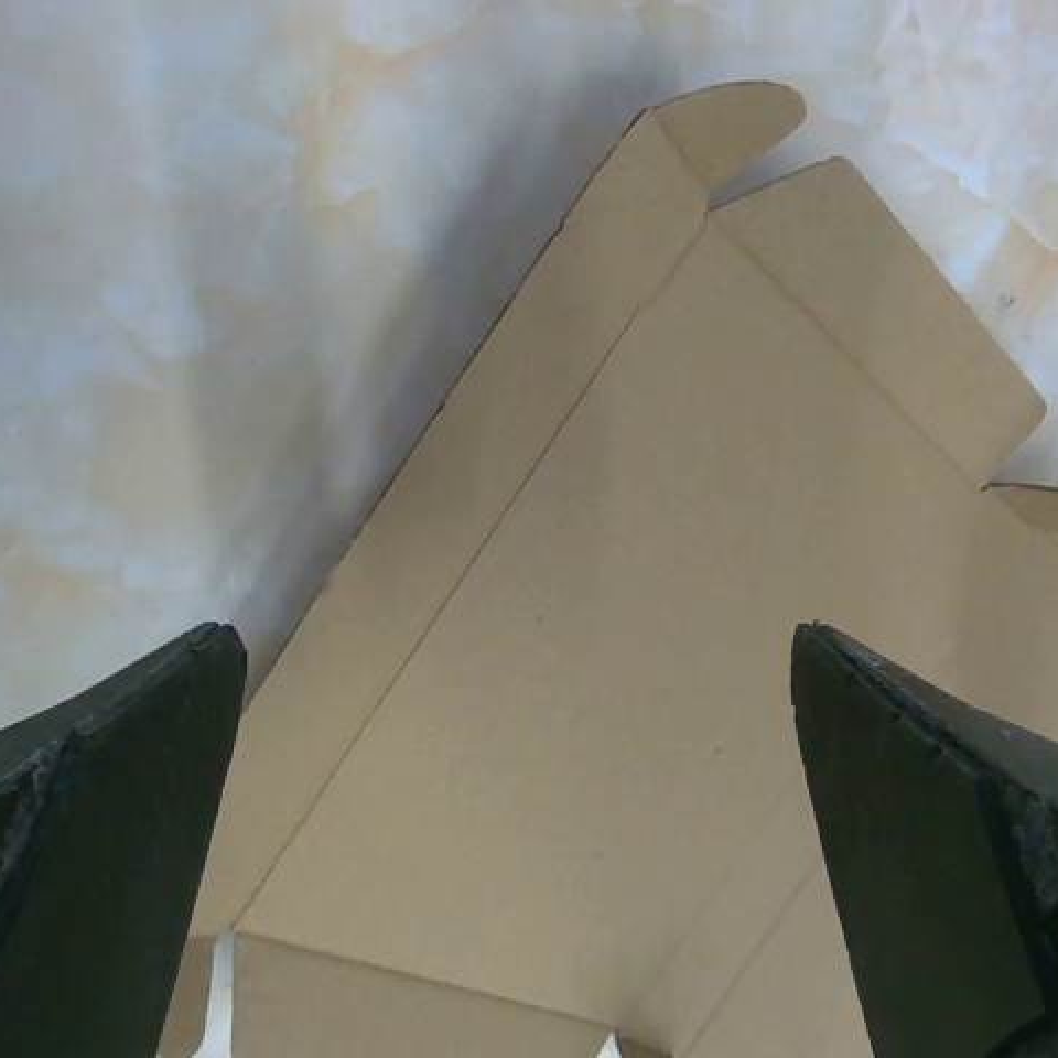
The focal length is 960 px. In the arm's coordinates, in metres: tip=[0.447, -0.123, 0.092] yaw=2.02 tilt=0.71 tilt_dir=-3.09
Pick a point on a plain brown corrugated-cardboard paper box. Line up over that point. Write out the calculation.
Plain brown corrugated-cardboard paper box: at (514, 869)
Going straight down, the gripper lands at: (411, 546)
Offset right in the image ≈ 0.027 m
Offset up in the image ≈ -0.093 m
Image right, in the arm's axes = (cos(yaw), sin(yaw)) = (cos(2.02), sin(2.02)) = (-0.434, 0.901)
Image up, in the arm's axes = (-sin(yaw), cos(yaw)) = (-0.901, -0.434)
Move = offset right × image right + offset up × image up = 0.027 × (-0.434, 0.901) + (-0.093) × (-0.901, -0.434) = (0.072, 0.065) m
Target = tip + move = (0.447, -0.123) + (0.072, 0.065) = (0.519, -0.058) m
Distance to move = √(0.072² + 0.065²) = 0.097 m
Lined up before moving (within 0.02 m)? 0.097 ≥ 0.02, so no
